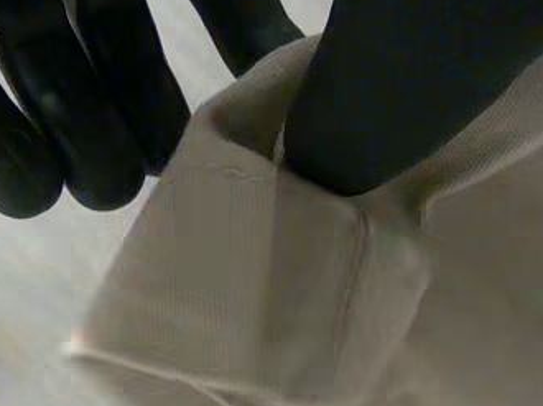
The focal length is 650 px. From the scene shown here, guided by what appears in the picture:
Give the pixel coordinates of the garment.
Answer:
(308, 311)

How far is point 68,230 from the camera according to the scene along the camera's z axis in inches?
26.05

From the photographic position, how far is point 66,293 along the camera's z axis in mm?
651

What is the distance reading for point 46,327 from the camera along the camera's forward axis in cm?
64.1

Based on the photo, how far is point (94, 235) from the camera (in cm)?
66.8
